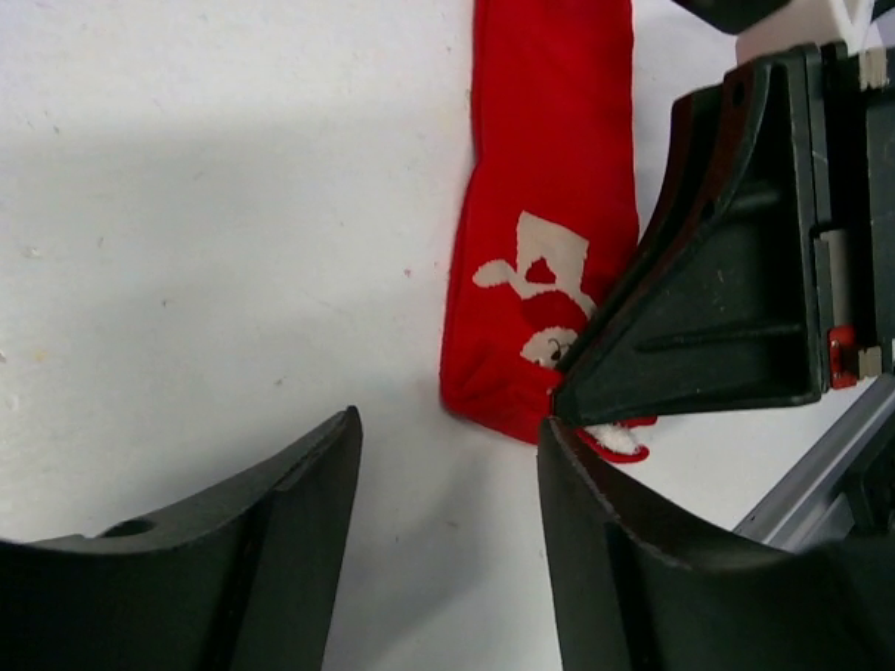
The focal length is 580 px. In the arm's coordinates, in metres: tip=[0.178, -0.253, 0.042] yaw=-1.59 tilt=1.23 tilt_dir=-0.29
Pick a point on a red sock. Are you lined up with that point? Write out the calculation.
Red sock: pixel (547, 240)
Spot straight below the gripper: (382, 439)
Gap right in the picture ≈ 0.056 m
Gap up in the picture ≈ 0.077 m
Picture right, in the arm's axes = (cos(yaw), sin(yaw)) = (cos(-1.59), sin(-1.59)) = (-0.019, -1.000)
Picture up, in the arm's axes = (-sin(yaw), cos(yaw)) = (1.000, -0.019)
Move = gap right × picture right + gap up × picture up = 0.056 × (-0.019, -1.000) + 0.077 × (1.000, -0.019) = (0.076, -0.057) m
Goal = tip + move = (0.178, -0.253) + (0.076, -0.057) = (0.254, -0.310) m
Distance to move = √(0.076² + (-0.057)²) = 0.095 m
Lined up (within 0.02 m)? 0.095 ≥ 0.02, so no
